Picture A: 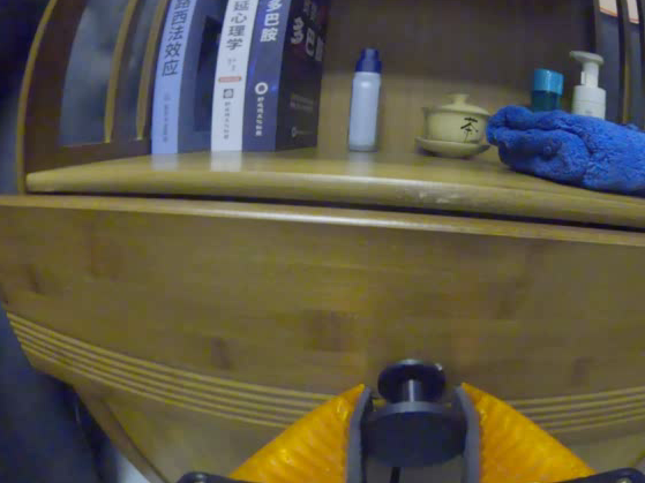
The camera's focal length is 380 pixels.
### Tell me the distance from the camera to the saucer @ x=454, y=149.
about 15 inches

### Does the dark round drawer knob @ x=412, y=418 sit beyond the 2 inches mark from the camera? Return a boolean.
true

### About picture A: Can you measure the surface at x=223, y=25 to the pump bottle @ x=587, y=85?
about 17 inches

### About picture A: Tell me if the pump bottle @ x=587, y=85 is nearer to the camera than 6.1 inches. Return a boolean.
false

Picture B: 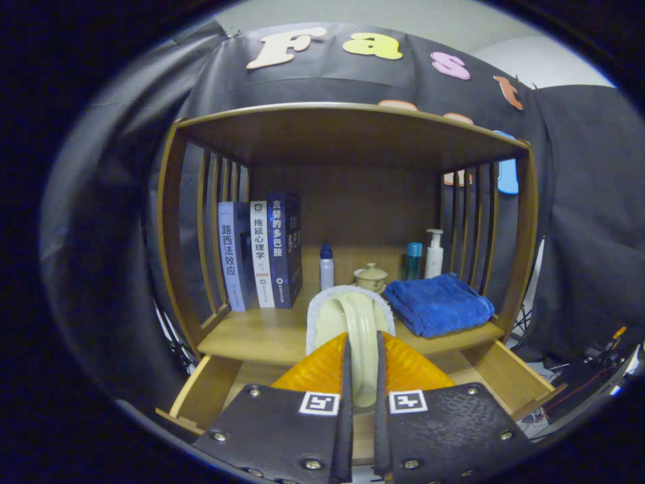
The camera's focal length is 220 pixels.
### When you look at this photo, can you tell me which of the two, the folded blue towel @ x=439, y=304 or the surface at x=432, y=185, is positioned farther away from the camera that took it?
the surface at x=432, y=185

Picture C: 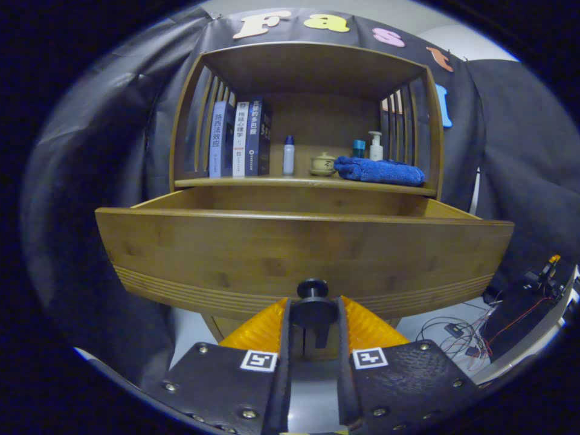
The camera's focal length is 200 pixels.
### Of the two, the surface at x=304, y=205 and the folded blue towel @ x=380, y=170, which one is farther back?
the surface at x=304, y=205

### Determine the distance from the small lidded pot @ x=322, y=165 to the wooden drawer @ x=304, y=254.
about 18 inches

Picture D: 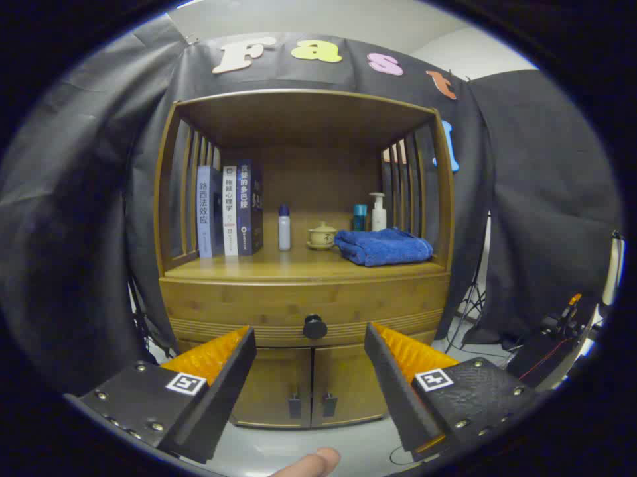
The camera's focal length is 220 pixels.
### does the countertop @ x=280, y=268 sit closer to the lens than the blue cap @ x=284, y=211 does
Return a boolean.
true

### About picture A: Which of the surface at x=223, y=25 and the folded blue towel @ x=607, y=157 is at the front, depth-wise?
the folded blue towel @ x=607, y=157

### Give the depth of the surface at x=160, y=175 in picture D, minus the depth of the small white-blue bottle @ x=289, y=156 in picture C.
-10 inches

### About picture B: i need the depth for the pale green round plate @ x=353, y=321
about 5 inches

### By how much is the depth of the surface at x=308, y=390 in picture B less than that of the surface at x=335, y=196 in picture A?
3 inches

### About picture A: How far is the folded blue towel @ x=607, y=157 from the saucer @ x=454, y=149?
about 8 inches

